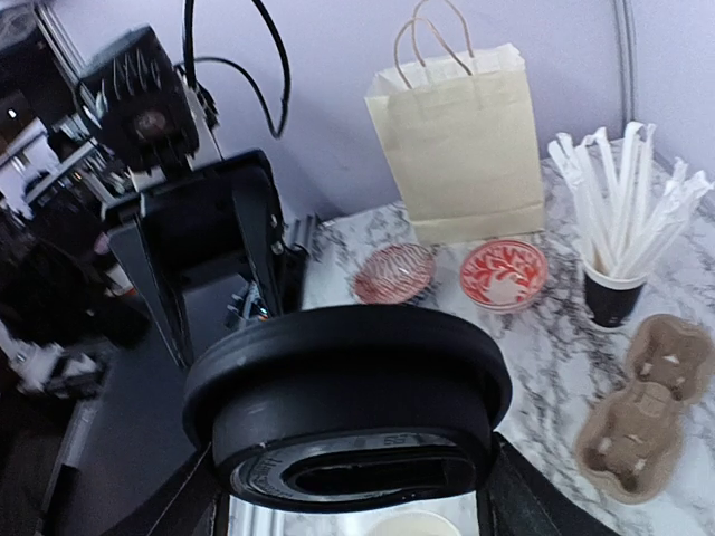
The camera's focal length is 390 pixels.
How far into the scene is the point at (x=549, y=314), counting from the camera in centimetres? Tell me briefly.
The point at (x=549, y=314) sits about 45.2 cm away.

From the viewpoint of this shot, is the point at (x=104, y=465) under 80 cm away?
yep

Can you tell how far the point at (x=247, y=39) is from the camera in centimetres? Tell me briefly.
Somewhere near 59.2 cm.

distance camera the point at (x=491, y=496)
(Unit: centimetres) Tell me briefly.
About 8.0 cm.

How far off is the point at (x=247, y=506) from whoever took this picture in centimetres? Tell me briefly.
About 39.8 cm from the camera.

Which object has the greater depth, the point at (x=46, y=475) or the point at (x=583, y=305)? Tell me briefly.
The more distant is the point at (x=46, y=475).

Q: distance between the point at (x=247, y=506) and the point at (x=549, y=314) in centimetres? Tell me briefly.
That's roughly 45.2 cm.

